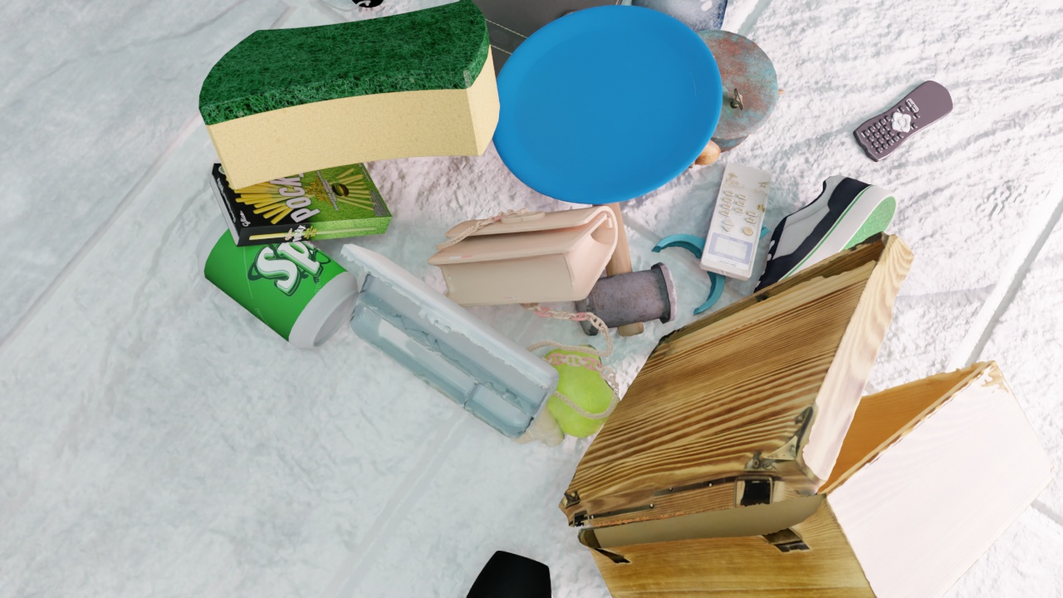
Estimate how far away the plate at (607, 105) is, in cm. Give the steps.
Opposite edges: (498, 98), (722, 98)
Physical size across the line of sight ≈ 21.8 cm
Apparent size = 722 - 498 = 224 px
Focal length ≈ 760 px
Distance = focal length * physical size / apparent size = 760 * 21.8 / 224 = 74.0 cm
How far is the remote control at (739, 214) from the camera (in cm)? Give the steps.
Opposite edges: (751, 166), (724, 275)
Physical size across the line of sight ≈ 11.6 cm
Apparent size = sqrt((751 - 724)^2 + (275 - 166)^2) = 112 px
Distance = focal length * physical size / apparent size = 760 * 11.6 / 112 = 78.7 cm
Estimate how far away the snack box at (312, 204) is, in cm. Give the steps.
Opposite edges: (219, 204), (386, 204)
Physical size across the line of sight ≈ 15.9 cm
Apparent size = 386 - 219 = 167 px
Distance = focal length * physical size / apparent size = 760 * 15.9 / 167 = 72.4 cm
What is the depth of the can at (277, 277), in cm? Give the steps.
Opposite edges: (211, 224), (342, 324)
Physical size across the line of sight ≈ 15.7 cm
Apparent size = sqrt((342 - 211)^2 + (324 - 224)^2) = 165 px
Distance = focal length * physical size / apparent size = 760 * 15.7 / 165 = 72.3 cm
